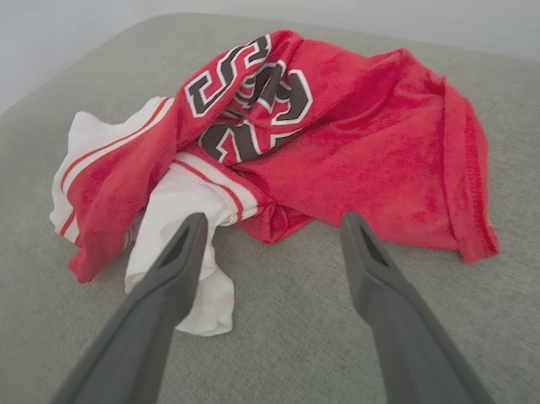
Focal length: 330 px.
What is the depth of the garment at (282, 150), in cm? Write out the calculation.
True span ≈ 26.1 cm
Opposite edges: (63, 162), (485, 140)
Span in the image = √((485 − 63)² + (162 − 140)²) = 423 px
Depth = focal length × true span ÷ span in the image = 330 × 26.1 ÷ 423 = 20.4 cm
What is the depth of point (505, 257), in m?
0.176
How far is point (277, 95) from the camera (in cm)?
21.2
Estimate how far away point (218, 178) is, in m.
0.195
